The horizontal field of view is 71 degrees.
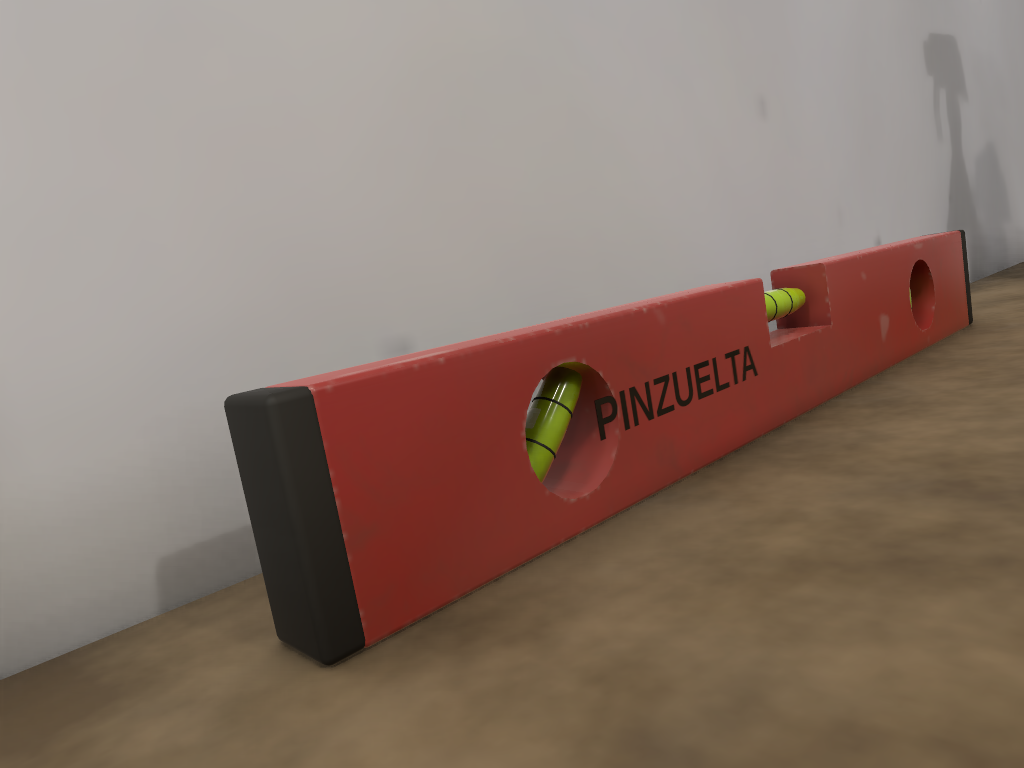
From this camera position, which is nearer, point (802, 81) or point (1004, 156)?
point (802, 81)

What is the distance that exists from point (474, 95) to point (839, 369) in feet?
0.564

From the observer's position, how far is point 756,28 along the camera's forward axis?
1.259 feet

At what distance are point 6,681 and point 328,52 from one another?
0.592ft

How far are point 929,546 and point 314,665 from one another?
0.120 metres

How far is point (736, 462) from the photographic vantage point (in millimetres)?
217

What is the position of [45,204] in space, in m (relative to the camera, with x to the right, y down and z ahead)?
(-0.107, -0.041, 0.165)

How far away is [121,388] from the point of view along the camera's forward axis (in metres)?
0.174

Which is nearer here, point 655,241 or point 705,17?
point 655,241

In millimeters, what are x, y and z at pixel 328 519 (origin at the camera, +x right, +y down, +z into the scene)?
(-34, 25, 133)

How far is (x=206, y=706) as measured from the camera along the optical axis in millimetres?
127

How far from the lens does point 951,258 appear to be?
1.222 feet

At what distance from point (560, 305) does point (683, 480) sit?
96 millimetres

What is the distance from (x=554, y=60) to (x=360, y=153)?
10.2cm

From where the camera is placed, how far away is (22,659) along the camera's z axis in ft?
0.525

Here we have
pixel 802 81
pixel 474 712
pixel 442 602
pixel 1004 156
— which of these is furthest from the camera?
pixel 1004 156

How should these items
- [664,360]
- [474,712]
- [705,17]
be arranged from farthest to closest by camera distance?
1. [705,17]
2. [664,360]
3. [474,712]

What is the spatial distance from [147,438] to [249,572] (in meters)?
0.045

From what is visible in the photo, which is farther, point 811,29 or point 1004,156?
point 1004,156

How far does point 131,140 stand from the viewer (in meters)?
0.177

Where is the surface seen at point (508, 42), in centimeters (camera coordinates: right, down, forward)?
(-0.1, -12.5, 26.3)

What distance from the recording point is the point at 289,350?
203 mm

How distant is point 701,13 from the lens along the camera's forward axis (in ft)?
1.143
